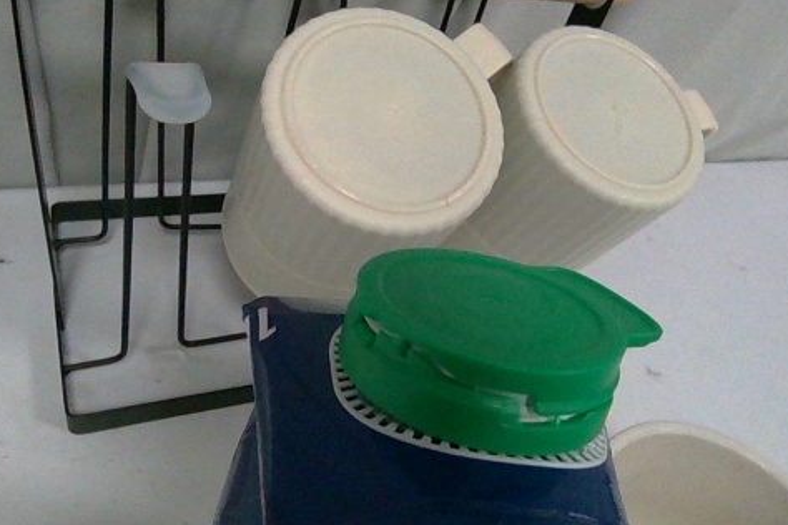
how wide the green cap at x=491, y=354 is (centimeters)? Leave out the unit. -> 3.0
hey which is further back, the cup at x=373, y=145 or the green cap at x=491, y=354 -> cup
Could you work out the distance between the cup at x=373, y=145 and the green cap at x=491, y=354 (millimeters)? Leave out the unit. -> 127
